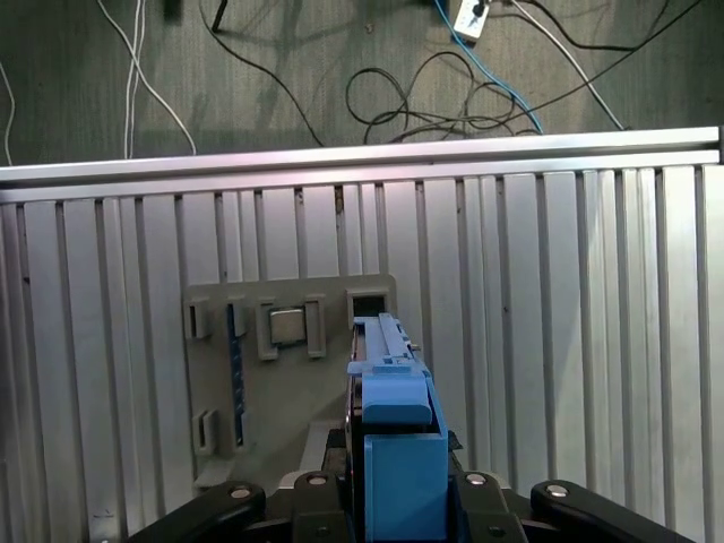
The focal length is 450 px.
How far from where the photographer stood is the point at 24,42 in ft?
4.204

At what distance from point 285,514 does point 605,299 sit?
43.5cm

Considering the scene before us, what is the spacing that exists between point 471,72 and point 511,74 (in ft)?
0.388

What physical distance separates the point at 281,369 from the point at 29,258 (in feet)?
0.908

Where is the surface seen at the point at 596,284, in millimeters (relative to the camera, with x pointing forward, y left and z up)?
(447, -238, -8)

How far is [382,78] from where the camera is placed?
127.8 cm

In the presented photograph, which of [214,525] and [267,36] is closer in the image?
[214,525]

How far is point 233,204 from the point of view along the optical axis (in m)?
0.445

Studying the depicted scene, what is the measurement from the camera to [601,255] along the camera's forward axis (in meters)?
0.447

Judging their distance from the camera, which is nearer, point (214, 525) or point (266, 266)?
point (214, 525)

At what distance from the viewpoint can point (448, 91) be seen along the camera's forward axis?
4.198ft

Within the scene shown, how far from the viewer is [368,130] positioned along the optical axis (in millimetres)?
1285

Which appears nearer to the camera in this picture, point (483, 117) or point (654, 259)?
point (654, 259)

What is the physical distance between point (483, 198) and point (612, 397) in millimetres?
241

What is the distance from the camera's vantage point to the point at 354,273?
44.6 cm

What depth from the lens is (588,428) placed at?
17.80 inches

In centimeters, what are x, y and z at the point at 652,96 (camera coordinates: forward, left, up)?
(129.0, -85.1, 52.3)

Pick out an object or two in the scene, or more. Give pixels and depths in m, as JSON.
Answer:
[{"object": "small square chip", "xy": [289, 324], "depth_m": 0.427}, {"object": "disk", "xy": [396, 442], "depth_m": 0.110}, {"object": "grey fixture tray", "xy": [284, 408], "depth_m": 0.443}, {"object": "slatted table", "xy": [566, 341], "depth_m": 0.449}]
